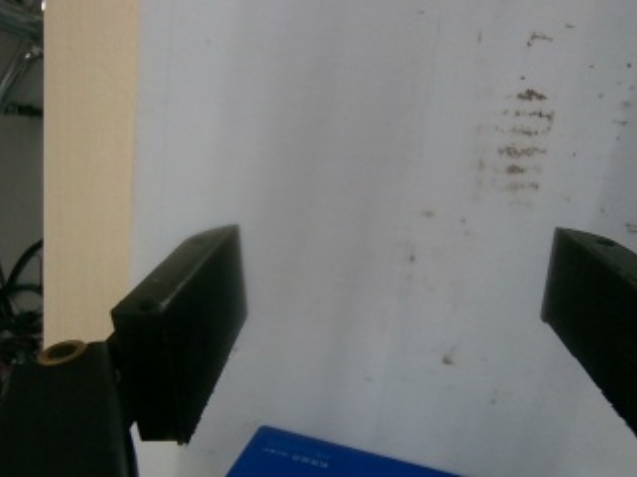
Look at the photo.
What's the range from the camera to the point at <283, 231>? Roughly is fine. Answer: ~12 in.
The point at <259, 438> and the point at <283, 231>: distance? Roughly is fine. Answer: ~6 in.
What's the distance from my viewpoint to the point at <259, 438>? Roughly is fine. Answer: ~13 in.
